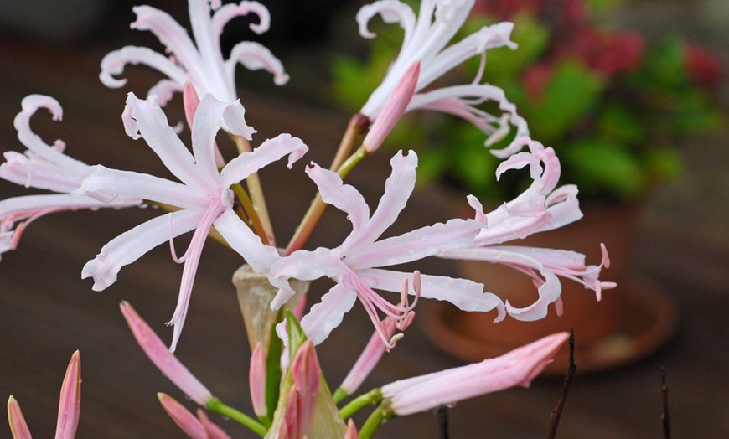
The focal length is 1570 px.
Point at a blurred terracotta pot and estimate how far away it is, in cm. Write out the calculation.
Position in the image: (583, 314)
Edges: (426, 329), (654, 287)
Apparent size = sqrt((654 - 426)**2 + (329 - 287)**2) = 232 px
Actual size ~ 17.3 cm
Depth = focal length * actual size / apparent size = 1570 * 17.3 / 232 = 117.1 cm
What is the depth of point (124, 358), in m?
1.251
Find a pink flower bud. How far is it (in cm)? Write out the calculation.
Position in the image: (164, 357)
Edges: (120, 304), (206, 404)
Apparent size = sqrt((206 - 120)**2 + (404 - 304)**2) = 132 px
Actual size ~ 4.3 cm
Depth = focal length * actual size / apparent size = 1570 * 4.3 / 132 = 51.1 cm
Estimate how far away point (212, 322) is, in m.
1.308
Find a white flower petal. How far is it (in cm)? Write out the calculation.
Position in the image: (137, 245)
Edges: (82, 278), (200, 209)
Apparent size = sqrt((200 - 82)**2 + (278 - 209)**2) = 137 px
Actual size ~ 3.8 cm
Depth = focal length * actual size / apparent size = 1570 * 3.8 / 137 = 43.5 cm
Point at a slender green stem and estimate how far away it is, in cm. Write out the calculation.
Position in the image: (256, 196)
Edges: (239, 136), (271, 245)
Apparent size = sqrt((271 - 239)**2 + (245 - 136)**2) = 114 px
Actual size ~ 3.7 cm
Depth = focal length * actual size / apparent size = 1570 * 3.7 / 114 = 51.0 cm
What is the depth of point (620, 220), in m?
1.119
